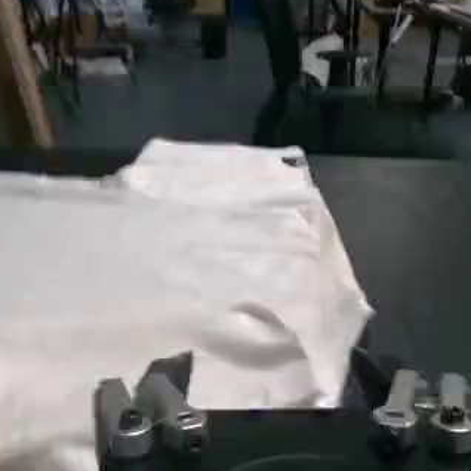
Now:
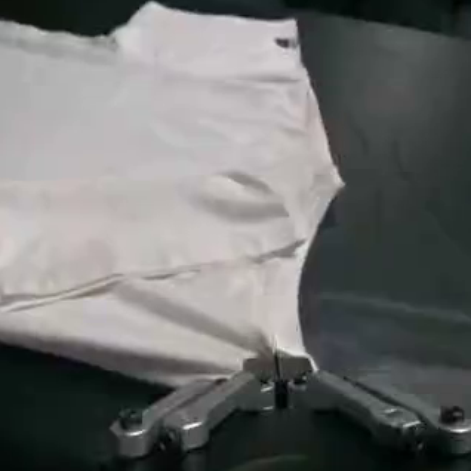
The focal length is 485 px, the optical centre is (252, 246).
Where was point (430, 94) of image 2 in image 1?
[435, 238]
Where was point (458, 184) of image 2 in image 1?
out of view
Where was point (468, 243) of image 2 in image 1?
out of view
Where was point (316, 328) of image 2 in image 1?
out of view
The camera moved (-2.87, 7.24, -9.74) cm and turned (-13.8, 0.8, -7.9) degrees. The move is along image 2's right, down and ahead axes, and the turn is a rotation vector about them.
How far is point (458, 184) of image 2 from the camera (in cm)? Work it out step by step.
Match in image 1: out of view, so can't triangulate
Depth by eye: about 38.0 cm
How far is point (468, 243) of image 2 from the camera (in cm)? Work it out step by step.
Match in image 1: out of view, so can't triangulate
Depth by eye: about 33.0 cm
